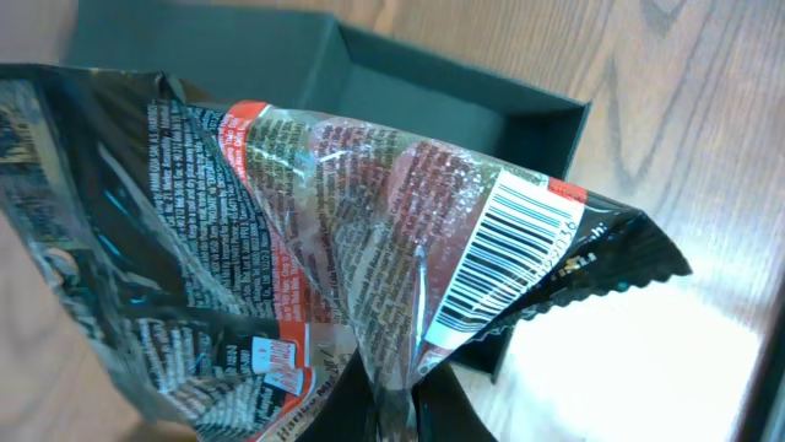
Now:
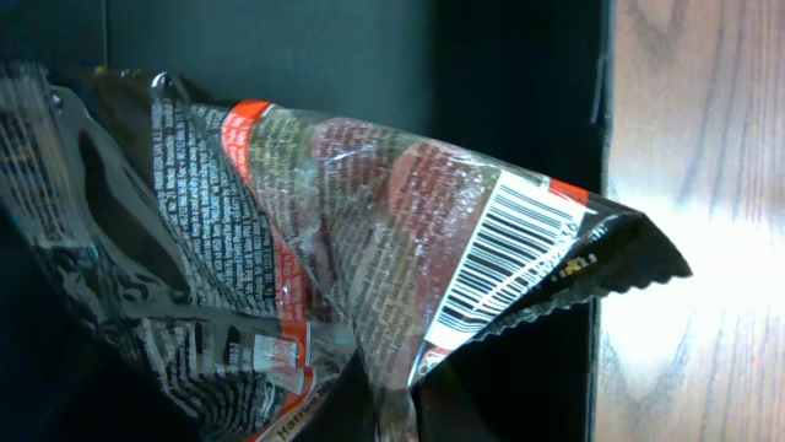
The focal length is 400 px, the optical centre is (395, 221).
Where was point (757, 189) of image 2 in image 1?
[668, 284]
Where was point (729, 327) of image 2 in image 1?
[627, 361]
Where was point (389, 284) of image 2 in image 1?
moved
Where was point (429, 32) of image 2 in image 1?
[497, 140]
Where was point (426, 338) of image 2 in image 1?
moved
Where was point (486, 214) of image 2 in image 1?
moved
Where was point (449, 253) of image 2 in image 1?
moved
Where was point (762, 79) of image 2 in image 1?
[689, 219]
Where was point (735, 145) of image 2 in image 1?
hidden
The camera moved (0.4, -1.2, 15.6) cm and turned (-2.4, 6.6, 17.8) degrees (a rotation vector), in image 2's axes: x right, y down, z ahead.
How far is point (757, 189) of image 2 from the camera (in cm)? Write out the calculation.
Match in image 1: (668, 284)
Lens distortion: small
With the camera's turn undone = (668, 284) rotated by (2.4, -6.6, -17.8) degrees = (608, 190)
Shift in x = 608 − 757 = -149 px
Pixels from centre = 608 − 395 = 213 px
Depth = (focal length × move right − pixels from centre × move ahead) ÷ shift = (400 × 0.4 − 213 × 15.6) ÷ (-149) = (160 − 3322.8) ÷ (-149) = -3162.8 ÷ (-149) = 21.2 cm
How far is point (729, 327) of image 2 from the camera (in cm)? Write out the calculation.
Match in image 1: (627, 361)
Lens distortion: small
With the camera's turn undone = (627, 361) rotated by (2.4, -6.6, -17.8) degrees = (594, 270)
Shift in x = 594 − 729 = -135 px
Pixels from centre = 594 − 395 = 199 px
Depth = (focal length × move right − pixels from centre × move ahead) ÷ shift = (400 × 0.4 − 199 × 15.6) ÷ (-135) = (160 − 3104.4) ÷ (-135) = -2944.4 ÷ (-135) = 21.8 cm
